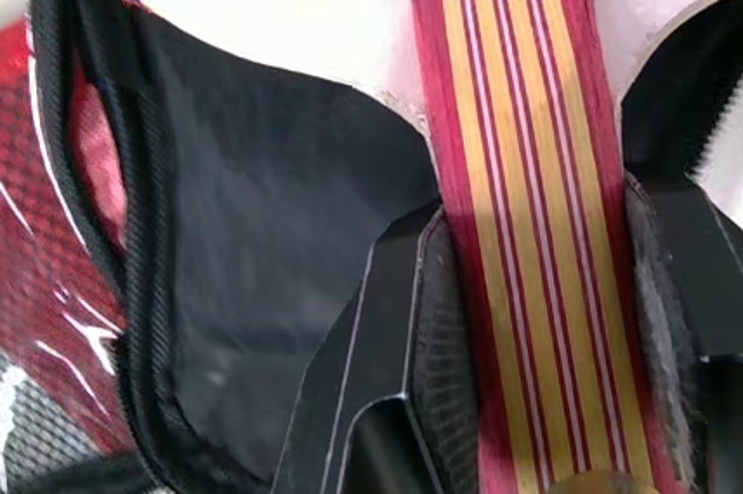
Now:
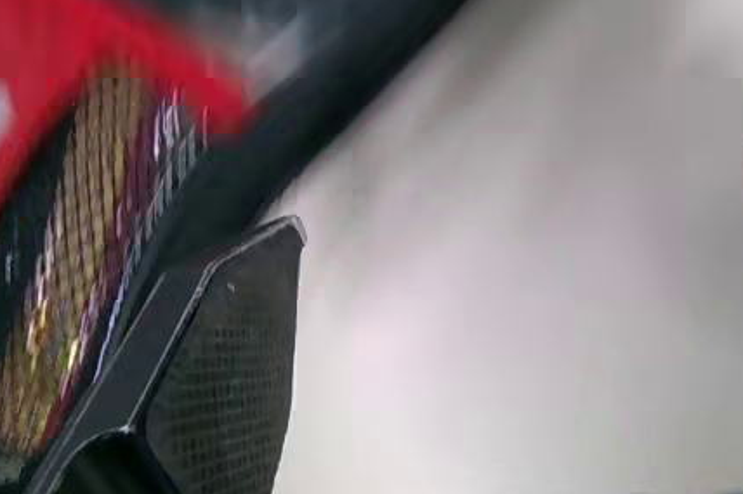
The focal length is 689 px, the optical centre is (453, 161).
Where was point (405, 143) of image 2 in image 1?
hidden
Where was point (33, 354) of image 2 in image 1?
out of view
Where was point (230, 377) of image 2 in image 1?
on the gripper
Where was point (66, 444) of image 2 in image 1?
on the gripper
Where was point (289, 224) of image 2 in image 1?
on the gripper
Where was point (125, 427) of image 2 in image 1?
on the gripper
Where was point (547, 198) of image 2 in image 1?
out of view
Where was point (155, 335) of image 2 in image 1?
on the gripper
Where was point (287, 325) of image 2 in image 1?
on the gripper
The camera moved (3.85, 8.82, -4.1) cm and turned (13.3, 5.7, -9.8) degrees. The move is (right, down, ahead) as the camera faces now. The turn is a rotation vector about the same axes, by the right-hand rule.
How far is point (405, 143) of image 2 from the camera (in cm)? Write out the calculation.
In image 1: hidden, so can't triangulate
Depth ~ 16.5 cm
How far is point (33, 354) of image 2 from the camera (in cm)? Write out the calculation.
In image 1: out of view, so can't triangulate
Depth ~ 18.0 cm
